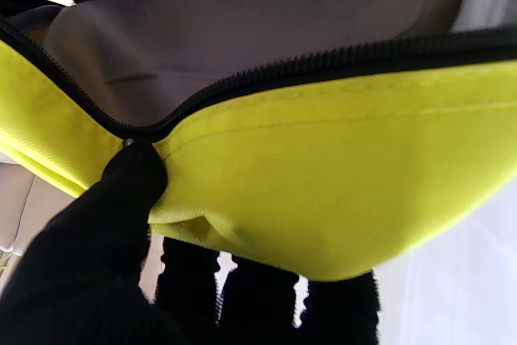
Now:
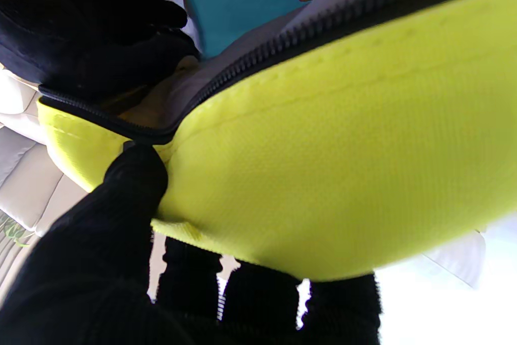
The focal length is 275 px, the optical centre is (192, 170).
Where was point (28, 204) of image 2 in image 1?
[2, 226]
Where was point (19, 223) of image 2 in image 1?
out of view
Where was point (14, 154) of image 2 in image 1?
out of view
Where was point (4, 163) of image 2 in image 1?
out of view
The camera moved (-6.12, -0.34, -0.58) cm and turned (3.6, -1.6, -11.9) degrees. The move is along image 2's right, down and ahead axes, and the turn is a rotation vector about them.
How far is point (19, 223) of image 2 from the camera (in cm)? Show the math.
Match in image 1: out of view, so can't triangulate
Estimated depth ≈ 64.4 cm
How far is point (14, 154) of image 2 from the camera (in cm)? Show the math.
Match in image 1: out of view, so can't triangulate
Estimated depth ≈ 74.3 cm
